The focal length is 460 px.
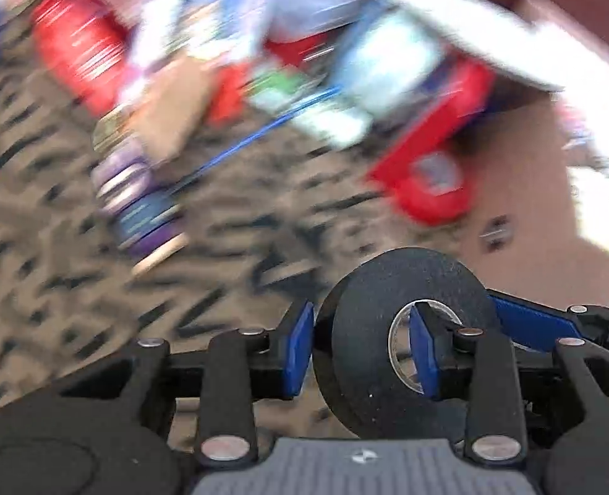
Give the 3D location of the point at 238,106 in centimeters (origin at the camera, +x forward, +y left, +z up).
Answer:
(30.4, 4.7, 9.5)

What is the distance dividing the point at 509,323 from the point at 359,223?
5.99 inches

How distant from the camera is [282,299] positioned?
26.1 centimetres

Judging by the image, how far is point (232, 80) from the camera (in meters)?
0.285

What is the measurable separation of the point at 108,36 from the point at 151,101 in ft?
0.222

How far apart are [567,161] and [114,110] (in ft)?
0.892

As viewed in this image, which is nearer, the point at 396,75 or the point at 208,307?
the point at 208,307

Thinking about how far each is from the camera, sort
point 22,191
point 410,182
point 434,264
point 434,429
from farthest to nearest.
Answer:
point 410,182, point 22,191, point 434,264, point 434,429

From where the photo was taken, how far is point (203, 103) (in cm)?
27.5

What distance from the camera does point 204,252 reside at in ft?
0.836

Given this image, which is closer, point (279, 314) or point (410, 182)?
point (279, 314)

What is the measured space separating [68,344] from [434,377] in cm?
18.2

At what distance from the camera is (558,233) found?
0.228 metres

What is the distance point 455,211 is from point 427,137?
0.069 meters

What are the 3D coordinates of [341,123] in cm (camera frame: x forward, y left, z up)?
(31.6, -2.5, 8.7)

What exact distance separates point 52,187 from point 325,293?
0.171 meters

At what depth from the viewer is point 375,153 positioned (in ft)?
1.088

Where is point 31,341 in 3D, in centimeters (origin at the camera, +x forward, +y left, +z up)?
(19.8, 13.7, -4.8)

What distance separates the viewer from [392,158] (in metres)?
0.303

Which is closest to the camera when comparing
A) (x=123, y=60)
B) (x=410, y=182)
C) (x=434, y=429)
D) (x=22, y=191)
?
(x=434, y=429)

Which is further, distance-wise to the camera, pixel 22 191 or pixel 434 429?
pixel 22 191

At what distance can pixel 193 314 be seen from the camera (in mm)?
238

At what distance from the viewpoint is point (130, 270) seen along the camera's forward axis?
23.5 centimetres
